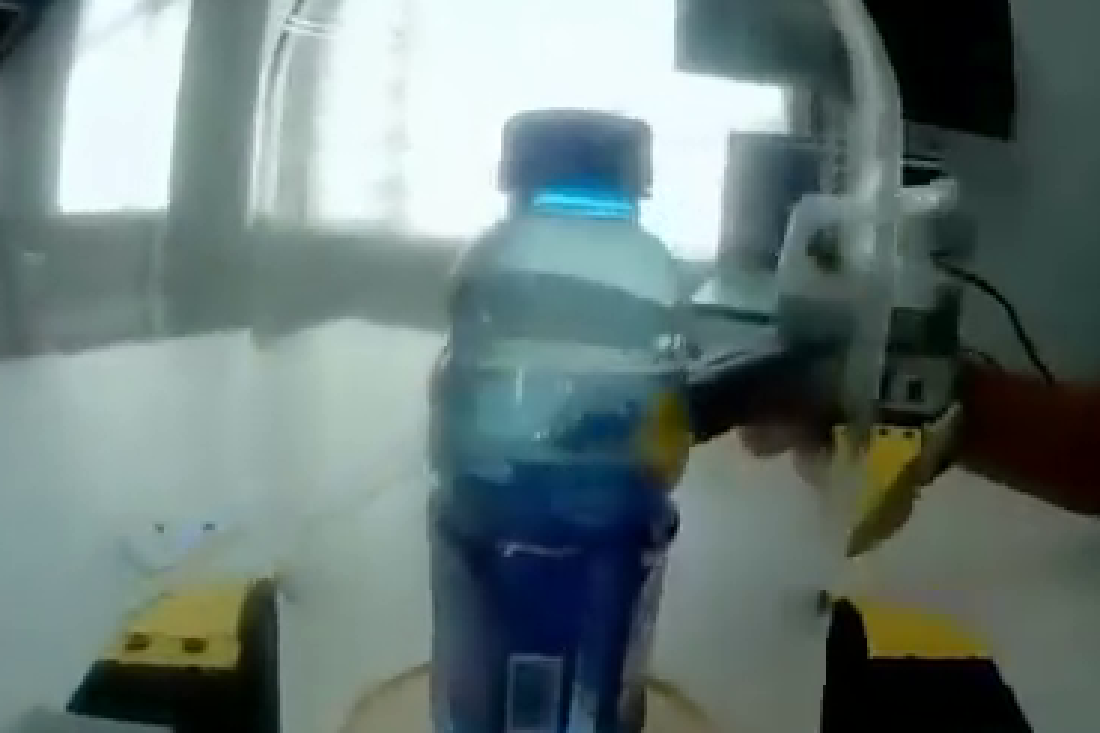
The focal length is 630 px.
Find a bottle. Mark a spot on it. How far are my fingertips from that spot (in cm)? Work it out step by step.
Where the fingertips would meet: pixel (546, 580), depth: about 12.4 cm
Bottle: pixel (555, 379), depth: about 13.3 cm
Ahead = object depth - fingertip depth = 13.3 - 12.4 = 0.9 cm
Right of the fingertips: about 0.2 cm
Down from the fingertips: about -4.1 cm
Straight-line distance = sqrt(ahead^2 + right^2 + down^2) = sqrt(0.9^2 + 0.2^2 + (-4.1)^2) = 4.2 cm
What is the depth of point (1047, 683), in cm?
21.5
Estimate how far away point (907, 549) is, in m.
0.39
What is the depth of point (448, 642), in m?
0.15
